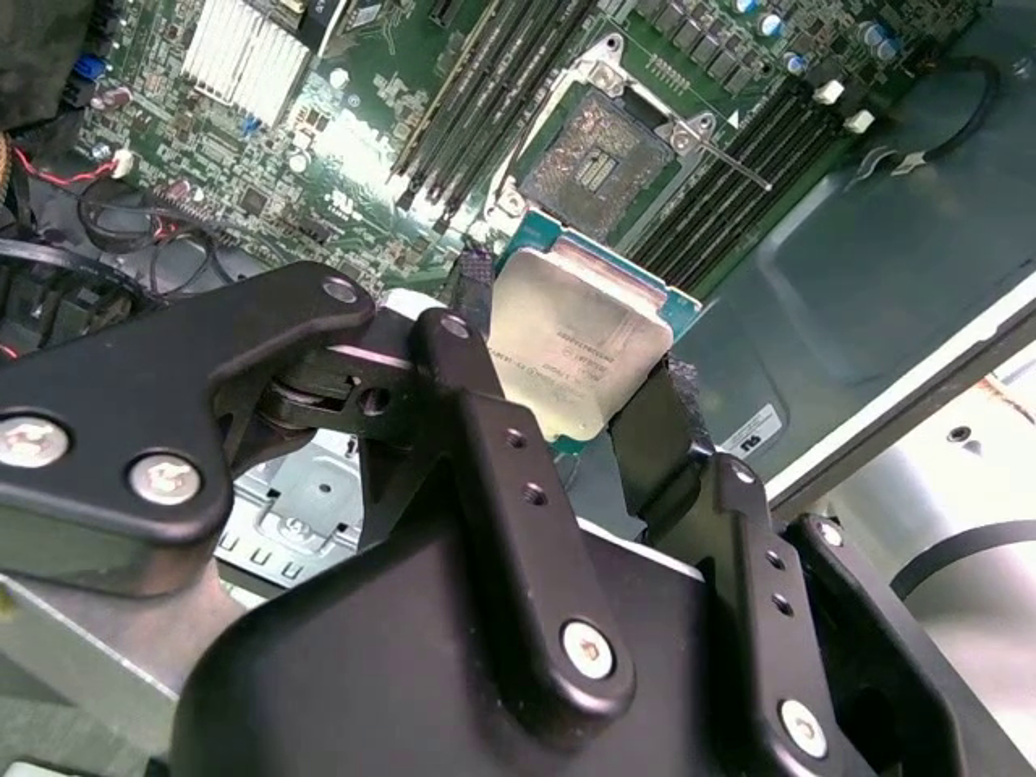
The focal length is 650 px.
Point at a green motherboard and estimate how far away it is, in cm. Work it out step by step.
Location: (667, 125)
Edges: (81, 147), (852, 147)
Size in the image = 852 - 81 = 771 px
True size ≈ 37.2 cm
Depth = focal length · true size / size in the image = 650 · 37.2 / 771 = 31.4 cm
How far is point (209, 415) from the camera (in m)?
0.070
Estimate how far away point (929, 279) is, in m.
0.222
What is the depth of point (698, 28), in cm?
27.2
